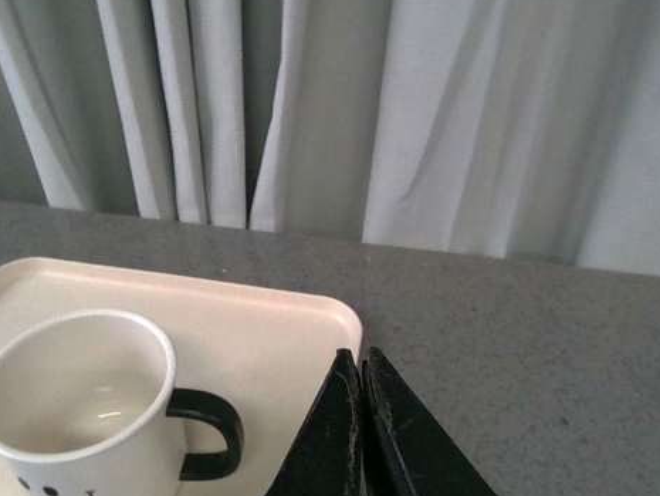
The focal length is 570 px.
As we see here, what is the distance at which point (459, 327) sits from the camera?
44.2 centimetres

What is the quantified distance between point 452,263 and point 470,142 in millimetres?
118

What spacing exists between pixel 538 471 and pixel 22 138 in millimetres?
531

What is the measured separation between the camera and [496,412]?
37.5 cm

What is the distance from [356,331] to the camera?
0.421 meters

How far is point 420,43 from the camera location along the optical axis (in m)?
0.396

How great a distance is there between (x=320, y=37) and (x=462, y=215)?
19.1cm

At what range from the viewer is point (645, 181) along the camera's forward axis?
1.437 feet

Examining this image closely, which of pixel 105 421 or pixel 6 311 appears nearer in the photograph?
pixel 105 421

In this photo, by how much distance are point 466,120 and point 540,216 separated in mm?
126

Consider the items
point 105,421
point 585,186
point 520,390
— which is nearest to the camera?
point 105,421

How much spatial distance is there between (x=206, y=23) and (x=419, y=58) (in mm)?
155

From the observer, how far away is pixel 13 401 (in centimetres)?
28.5

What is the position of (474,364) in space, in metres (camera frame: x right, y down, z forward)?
(0.104, 0.084, 0.411)

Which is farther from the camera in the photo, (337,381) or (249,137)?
(249,137)

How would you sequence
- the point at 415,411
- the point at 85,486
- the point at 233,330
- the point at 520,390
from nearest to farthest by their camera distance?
the point at 415,411
the point at 85,486
the point at 520,390
the point at 233,330

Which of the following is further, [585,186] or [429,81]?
[585,186]

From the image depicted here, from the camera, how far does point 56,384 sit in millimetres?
313

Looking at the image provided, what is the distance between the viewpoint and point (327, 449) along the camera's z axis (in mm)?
72

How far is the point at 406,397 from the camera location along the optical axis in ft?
0.277

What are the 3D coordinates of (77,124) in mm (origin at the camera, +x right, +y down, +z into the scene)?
(-238, -116, 521)

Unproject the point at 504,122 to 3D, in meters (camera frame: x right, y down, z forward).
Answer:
(0.135, -0.097, 0.438)

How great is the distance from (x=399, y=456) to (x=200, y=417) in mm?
223
